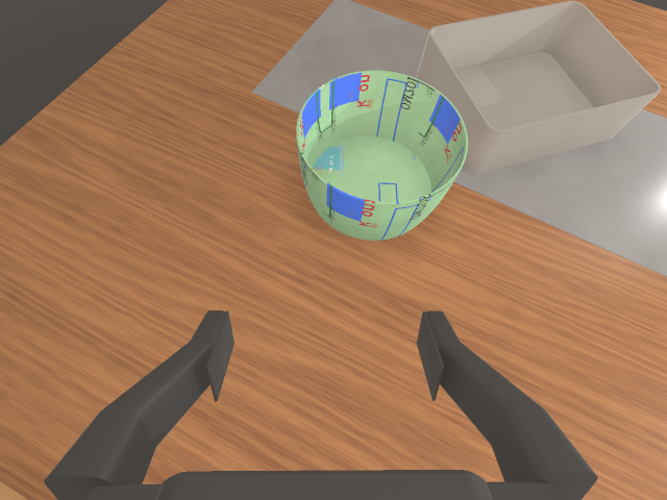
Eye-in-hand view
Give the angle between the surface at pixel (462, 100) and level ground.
90°

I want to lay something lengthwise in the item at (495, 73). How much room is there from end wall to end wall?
229 mm

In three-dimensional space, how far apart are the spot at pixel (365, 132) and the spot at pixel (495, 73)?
237 mm

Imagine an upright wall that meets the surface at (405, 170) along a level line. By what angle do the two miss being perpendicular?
0°

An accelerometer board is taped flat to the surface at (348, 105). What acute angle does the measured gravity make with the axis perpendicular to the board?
86°

